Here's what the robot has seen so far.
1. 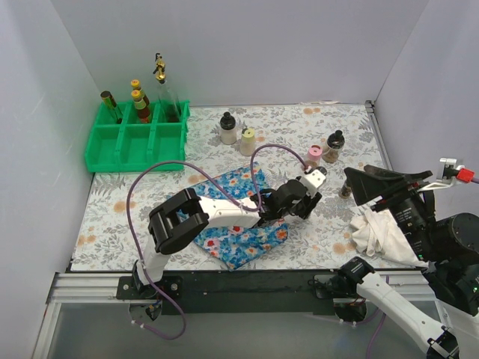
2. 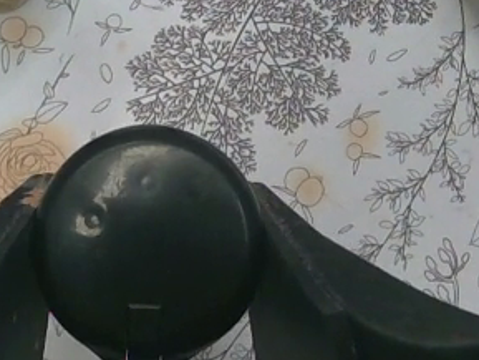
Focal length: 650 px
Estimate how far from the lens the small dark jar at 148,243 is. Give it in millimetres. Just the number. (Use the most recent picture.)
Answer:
116
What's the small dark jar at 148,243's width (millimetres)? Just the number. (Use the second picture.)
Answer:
42
